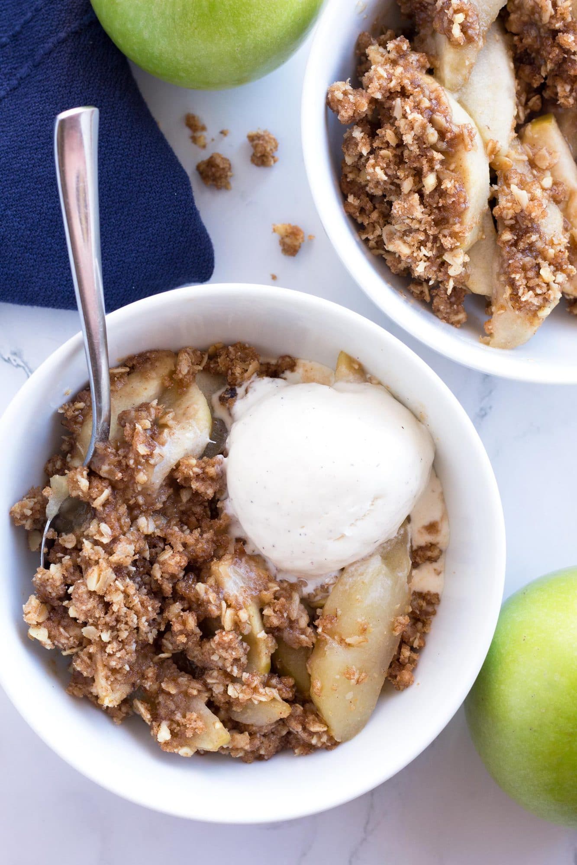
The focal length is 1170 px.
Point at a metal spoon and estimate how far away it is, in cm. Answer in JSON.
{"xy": [85, 273], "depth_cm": 32.1}
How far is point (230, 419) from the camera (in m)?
0.374
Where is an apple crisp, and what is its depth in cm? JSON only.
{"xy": [187, 571], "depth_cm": 35.7}
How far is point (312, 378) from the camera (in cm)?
38.0
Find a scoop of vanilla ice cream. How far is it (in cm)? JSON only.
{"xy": [323, 471], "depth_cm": 35.1}
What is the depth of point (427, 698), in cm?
35.3
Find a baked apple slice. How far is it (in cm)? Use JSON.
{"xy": [360, 635], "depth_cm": 35.2}
